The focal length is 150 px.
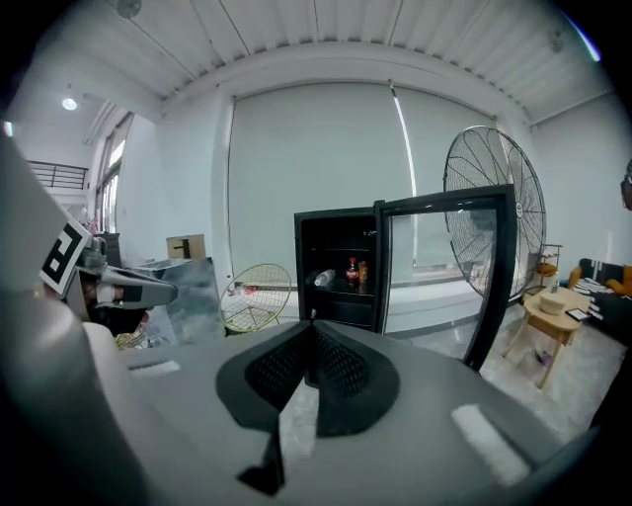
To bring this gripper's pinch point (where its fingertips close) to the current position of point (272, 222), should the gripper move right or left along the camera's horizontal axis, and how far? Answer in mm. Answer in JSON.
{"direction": "left", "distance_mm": 358}

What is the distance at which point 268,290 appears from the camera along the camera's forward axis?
1.323 meters

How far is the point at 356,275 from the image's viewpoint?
66.4cm

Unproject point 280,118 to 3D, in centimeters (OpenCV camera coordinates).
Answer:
(-31.1, -122.6, 111.4)

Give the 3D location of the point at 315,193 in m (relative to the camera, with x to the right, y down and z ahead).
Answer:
(0.012, -0.450, 1.169)

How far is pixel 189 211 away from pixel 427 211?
165.5cm

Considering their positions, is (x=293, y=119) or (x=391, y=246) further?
(x=293, y=119)

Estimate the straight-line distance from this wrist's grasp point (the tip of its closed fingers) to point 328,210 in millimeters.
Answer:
509

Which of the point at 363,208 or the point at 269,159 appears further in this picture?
the point at 269,159

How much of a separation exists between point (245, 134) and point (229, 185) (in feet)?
1.754

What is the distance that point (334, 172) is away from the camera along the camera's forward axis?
1127 millimetres

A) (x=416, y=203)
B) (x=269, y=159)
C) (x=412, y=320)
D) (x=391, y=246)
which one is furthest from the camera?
(x=269, y=159)

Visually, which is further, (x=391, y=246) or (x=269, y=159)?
(x=269, y=159)

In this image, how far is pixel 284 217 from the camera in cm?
122.8

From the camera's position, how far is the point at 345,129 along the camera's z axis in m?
1.063

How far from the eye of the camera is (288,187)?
119.3cm

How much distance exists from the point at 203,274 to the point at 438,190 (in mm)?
2076

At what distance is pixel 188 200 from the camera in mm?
1092

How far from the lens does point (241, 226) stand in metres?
1.302

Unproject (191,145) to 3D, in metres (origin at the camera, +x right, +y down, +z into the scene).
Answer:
(-1.196, -0.997, 1.017)

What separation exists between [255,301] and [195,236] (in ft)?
2.576

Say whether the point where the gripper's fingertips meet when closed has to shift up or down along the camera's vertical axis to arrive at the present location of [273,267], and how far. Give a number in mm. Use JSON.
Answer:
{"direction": "down", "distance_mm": 117}

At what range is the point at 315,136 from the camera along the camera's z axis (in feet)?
3.622

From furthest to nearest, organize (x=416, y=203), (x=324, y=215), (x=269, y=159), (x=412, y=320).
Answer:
(x=269, y=159) → (x=412, y=320) → (x=324, y=215) → (x=416, y=203)

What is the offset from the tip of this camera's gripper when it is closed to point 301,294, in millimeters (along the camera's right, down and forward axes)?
(-52, 165, 581)

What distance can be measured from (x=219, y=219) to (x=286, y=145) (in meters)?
0.901

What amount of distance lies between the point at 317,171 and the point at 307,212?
0.723 meters
